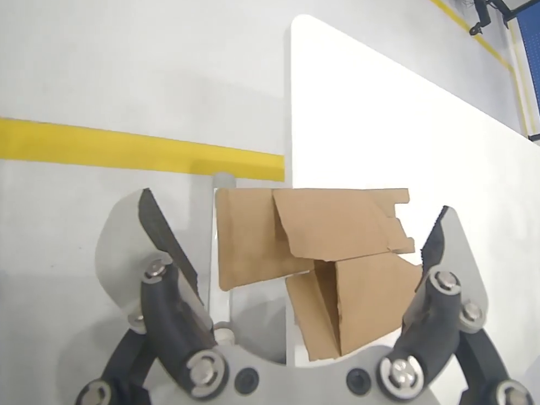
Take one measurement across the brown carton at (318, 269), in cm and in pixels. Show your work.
Actual span: about 15.4 cm
Edge pixels: (318, 189), (318, 358)
Span in pixels = 358 - 189 = 169 px
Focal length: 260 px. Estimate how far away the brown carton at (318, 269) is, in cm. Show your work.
Distance = focal length * actual span / span in pixels = 260 * 15.4 / 169 = 23.7 cm
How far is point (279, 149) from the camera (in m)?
0.969
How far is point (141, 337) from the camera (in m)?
0.080
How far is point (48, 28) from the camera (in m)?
0.620
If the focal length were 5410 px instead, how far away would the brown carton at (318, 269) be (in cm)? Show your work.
Distance = focal length * actual span / span in pixels = 5410 * 15.4 / 169 = 493.0 cm
